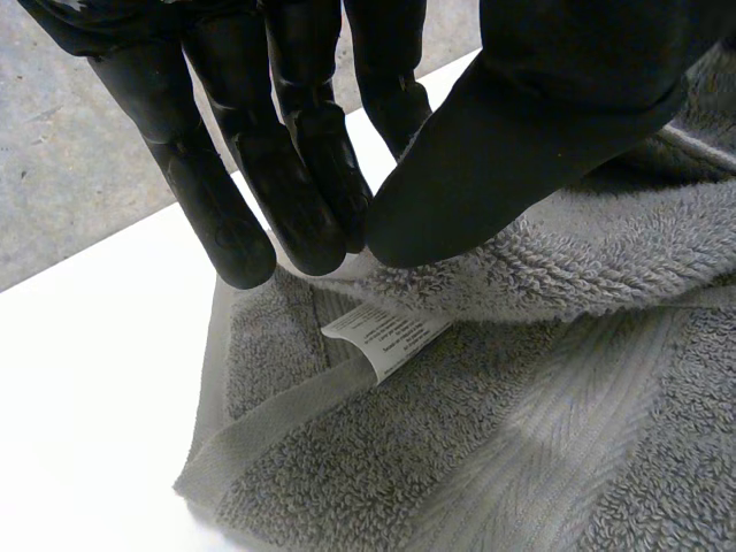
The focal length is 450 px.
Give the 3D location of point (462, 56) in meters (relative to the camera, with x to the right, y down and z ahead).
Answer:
(0.155, -0.368, 0.740)

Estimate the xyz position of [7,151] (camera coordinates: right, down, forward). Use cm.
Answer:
(-38.1, -13.6, 47.1)

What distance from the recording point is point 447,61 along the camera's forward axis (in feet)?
2.39

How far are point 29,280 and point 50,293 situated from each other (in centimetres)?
7.1

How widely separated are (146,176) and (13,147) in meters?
0.13

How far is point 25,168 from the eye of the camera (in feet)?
1.59

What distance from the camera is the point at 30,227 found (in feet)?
1.65

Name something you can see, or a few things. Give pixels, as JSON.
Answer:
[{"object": "label", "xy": [385, 334]}]

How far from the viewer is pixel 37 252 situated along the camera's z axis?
0.51 m

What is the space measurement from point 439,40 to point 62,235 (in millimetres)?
601

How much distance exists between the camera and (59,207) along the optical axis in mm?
511

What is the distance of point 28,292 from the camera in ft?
1.58

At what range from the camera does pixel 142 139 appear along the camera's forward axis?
0.53 metres

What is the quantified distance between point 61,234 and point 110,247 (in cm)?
6.5

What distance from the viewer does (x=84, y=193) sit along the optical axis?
0.52 m
